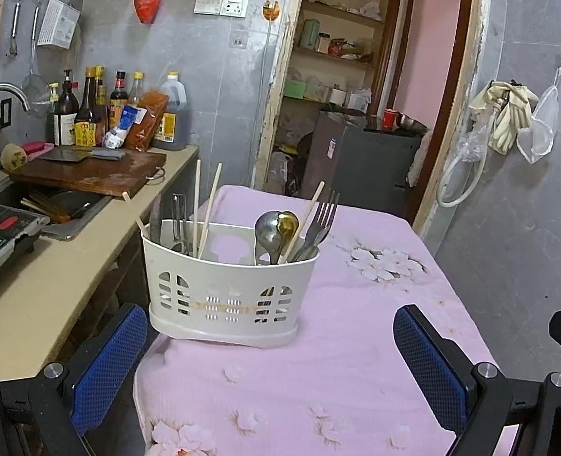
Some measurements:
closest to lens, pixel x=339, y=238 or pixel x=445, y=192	Pixel x=339, y=238
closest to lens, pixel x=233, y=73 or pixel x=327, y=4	Pixel x=233, y=73
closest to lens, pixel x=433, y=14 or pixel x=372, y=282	Pixel x=372, y=282
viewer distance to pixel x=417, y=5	148.3 centimetres
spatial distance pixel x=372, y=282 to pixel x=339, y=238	14.5 centimetres
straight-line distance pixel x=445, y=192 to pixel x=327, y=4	168.6 centimetres
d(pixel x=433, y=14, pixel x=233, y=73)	142.7 centimetres
